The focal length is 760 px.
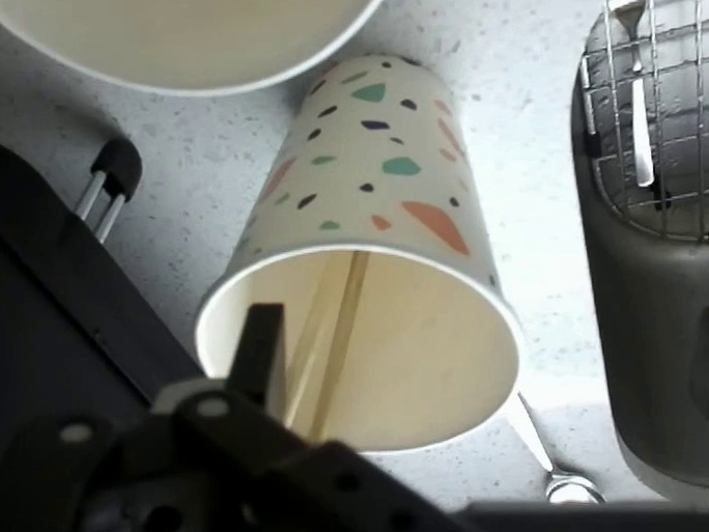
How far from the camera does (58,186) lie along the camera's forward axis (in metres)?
0.310

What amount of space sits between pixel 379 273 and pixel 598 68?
1.076 feet

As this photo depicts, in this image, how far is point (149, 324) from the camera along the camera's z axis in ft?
0.878

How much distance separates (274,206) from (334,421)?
0.074 meters

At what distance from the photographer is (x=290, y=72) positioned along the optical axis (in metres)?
0.142

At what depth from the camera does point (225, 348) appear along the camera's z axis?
210mm

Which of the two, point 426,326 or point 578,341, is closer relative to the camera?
point 426,326

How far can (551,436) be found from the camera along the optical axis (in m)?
0.413

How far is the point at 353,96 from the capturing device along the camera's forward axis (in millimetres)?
236

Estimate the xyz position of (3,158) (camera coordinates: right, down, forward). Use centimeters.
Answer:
(-10.4, -3.2, 22.2)

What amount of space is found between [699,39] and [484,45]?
296 millimetres

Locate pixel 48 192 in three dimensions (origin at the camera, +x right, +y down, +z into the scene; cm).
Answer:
(-9.4, -2.3, 23.2)

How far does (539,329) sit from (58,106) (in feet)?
0.744

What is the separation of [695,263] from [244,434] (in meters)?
0.555

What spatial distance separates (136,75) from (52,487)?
8.3 cm

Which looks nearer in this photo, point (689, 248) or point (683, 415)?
point (683, 415)

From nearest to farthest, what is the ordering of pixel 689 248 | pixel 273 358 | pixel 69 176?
pixel 273 358 < pixel 69 176 < pixel 689 248

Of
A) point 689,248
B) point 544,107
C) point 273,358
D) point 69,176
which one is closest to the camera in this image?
point 273,358

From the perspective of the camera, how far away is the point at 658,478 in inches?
17.79

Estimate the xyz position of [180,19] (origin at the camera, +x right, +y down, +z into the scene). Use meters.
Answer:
(-0.035, -0.050, 0.151)

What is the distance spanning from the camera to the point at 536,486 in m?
0.450

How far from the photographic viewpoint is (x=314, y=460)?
3.75 inches

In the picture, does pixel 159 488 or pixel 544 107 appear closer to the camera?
pixel 159 488
